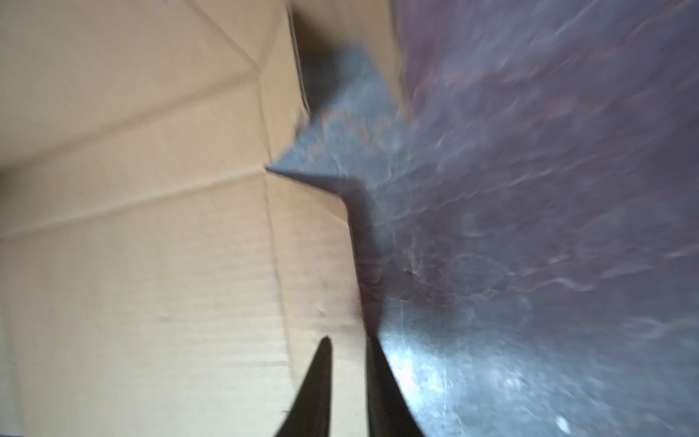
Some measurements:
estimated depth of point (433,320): 4.5 in
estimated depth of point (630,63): 3.7 in
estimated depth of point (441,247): 4.4 in
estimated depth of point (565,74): 3.9 in
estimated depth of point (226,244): 5.6 in
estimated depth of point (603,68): 3.7 in
